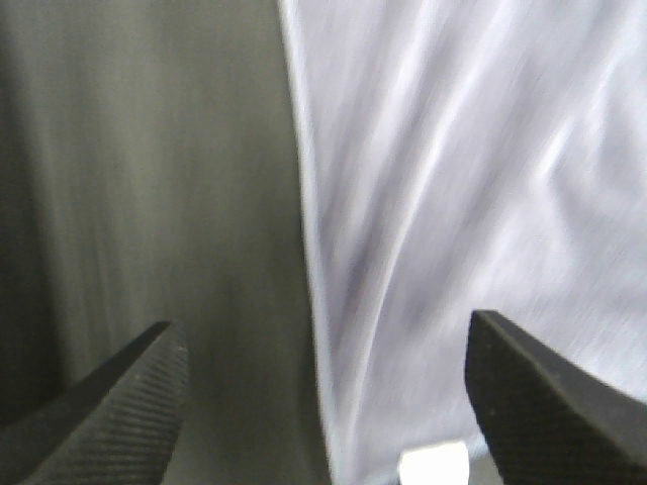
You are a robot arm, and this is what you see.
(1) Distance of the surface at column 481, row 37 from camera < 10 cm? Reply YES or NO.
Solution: NO
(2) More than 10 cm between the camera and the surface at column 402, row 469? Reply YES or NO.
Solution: YES
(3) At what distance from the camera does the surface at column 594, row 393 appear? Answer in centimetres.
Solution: About 8.1 cm from the camera.
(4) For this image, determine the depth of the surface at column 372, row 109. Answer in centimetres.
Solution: It's roughly 24.4 cm from the lens.
